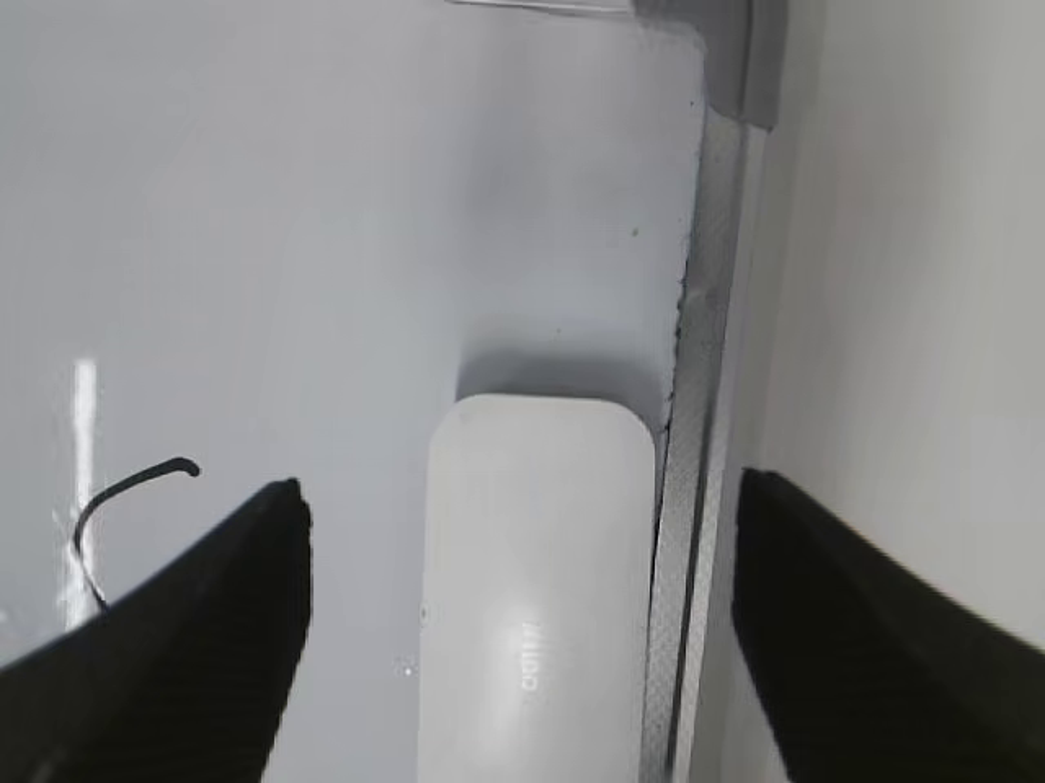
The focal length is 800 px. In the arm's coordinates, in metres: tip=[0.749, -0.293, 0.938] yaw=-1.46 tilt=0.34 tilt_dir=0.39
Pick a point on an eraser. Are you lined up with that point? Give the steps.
Eraser: pixel (529, 594)
Spot straight below the gripper: (549, 406)
Gap right in the image ~ -0.006 m
Gap up in the image ~ -0.059 m
Image right, in the arm's axes = (cos(yaw), sin(yaw)) = (cos(-1.46), sin(-1.46)) = (0.111, -0.994)
Image up, in the arm's axes = (-sin(yaw), cos(yaw)) = (0.994, 0.111)
Move = gap right * image right + gap up * image up = -0.006 * (0.111, -0.994) + (-0.059) * (0.994, 0.111) = (-0.059, -0.001) m
Target = tip + move = (0.749, -0.293) + (-0.059, -0.001) = (0.690, -0.294) m
Length of the move = sqrt((-0.059)**2 + (-0.001)**2) = 0.059 m
Lined up (within 0.02 m)? 0.059 >= 0.02, so no
